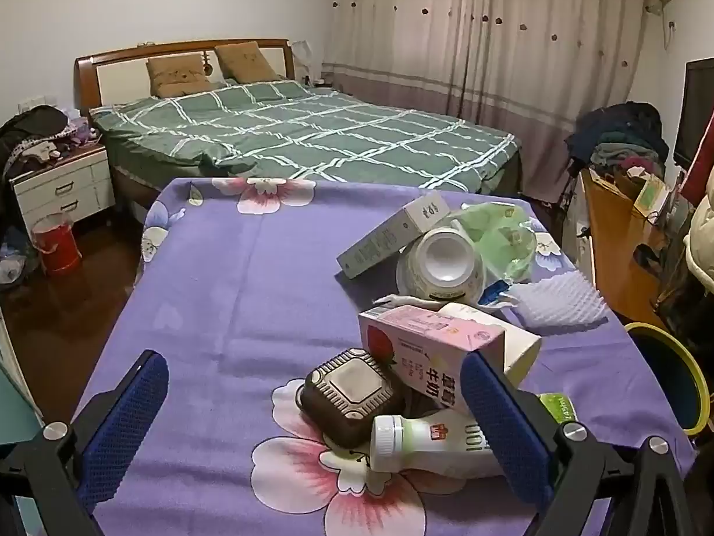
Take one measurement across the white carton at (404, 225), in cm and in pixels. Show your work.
Actual size ≈ 13.5 cm
Opposite edges: (342, 268), (443, 199)
Size in pixels = √((443 − 342)² + (268 − 199)²) = 122 px
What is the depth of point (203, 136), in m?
1.49
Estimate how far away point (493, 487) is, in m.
0.20
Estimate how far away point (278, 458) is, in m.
0.22
